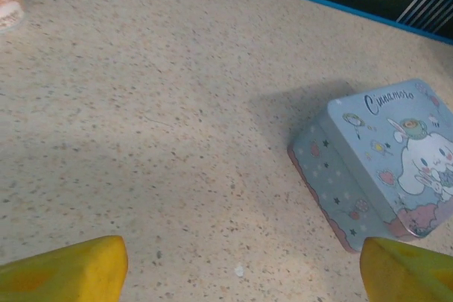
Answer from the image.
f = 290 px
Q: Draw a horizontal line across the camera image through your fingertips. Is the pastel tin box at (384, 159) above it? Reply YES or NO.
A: YES
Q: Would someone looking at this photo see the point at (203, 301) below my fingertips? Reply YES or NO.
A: YES
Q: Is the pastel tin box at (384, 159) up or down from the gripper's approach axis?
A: down
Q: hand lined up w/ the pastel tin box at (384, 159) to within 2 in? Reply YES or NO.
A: NO
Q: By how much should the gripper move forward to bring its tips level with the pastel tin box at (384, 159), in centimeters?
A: 14.3
